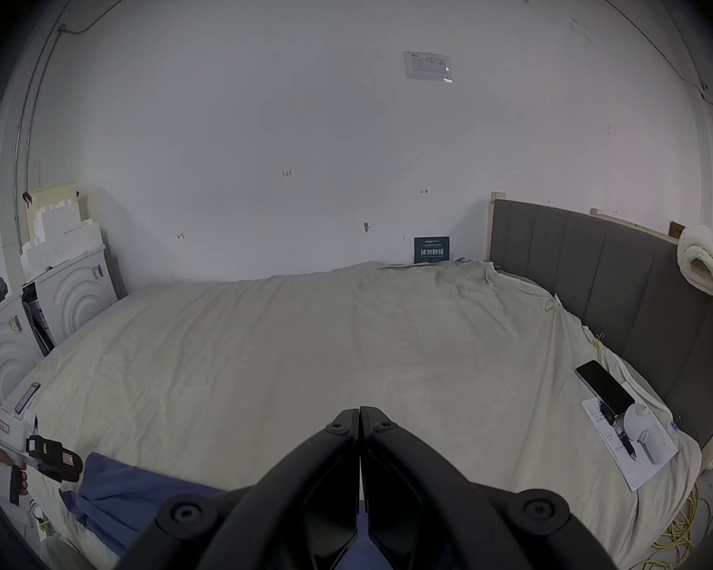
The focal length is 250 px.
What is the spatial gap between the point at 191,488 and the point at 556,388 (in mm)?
643

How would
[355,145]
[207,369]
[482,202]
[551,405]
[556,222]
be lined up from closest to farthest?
[551,405] < [207,369] < [556,222] < [355,145] < [482,202]

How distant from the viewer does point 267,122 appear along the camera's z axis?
0.941 m

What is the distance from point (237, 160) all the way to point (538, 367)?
4.377 feet

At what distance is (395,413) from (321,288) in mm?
608

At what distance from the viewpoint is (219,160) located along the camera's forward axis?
0.991 m

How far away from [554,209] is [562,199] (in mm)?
729

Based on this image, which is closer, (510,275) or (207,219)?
(510,275)

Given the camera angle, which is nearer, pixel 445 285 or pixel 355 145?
pixel 445 285

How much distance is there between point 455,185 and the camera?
3.458 ft

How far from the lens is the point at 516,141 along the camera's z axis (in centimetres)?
95.3

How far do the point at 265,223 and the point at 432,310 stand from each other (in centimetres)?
85.8

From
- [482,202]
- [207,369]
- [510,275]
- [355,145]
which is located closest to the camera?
[207,369]

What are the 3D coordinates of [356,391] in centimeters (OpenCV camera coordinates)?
(0.0, 19.2, 42.2)

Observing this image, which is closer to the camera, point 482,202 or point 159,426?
point 159,426

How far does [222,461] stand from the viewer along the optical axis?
0.283m

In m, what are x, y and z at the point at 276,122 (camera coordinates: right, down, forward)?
(-0.363, -0.740, 0.943)

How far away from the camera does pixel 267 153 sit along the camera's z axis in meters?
0.995

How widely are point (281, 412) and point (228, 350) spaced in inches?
10.48

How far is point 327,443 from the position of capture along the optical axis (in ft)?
0.237

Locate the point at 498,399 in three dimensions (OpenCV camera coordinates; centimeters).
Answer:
(24.8, 19.7, 35.5)

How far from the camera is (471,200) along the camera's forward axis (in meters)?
1.076

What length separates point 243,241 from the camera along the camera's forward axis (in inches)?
44.78
